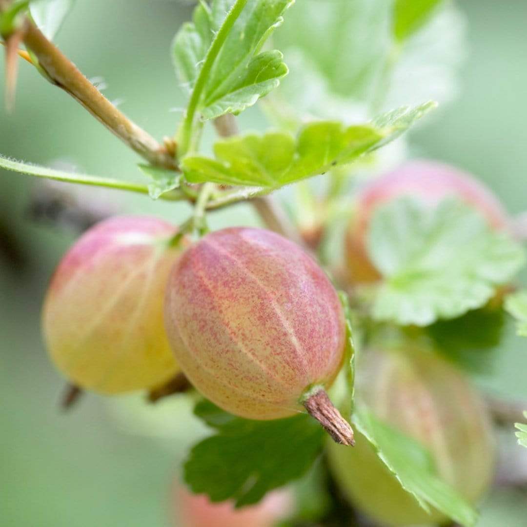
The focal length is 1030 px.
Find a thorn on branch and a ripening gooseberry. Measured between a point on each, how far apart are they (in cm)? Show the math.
Thorn on branch: at (11, 67), depth ≈ 10.0 cm
Ripening gooseberry: at (256, 326), depth ≈ 10.8 cm
Offset in the image plane ≈ 3.5 cm
Depth offset = 10.8 - 10.0 = 0.8 cm
Distance = sqrt(offset in the image plane^2 + depth offset^2) = sqrt(3.5^2 + 0.8^2) = 3.6 cm
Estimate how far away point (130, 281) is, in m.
0.13
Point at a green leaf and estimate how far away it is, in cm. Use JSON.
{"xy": [296, 152], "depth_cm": 10.8}
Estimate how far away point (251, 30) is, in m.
0.11
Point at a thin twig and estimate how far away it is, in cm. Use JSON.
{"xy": [93, 98], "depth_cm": 10.9}
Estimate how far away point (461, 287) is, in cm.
14.4
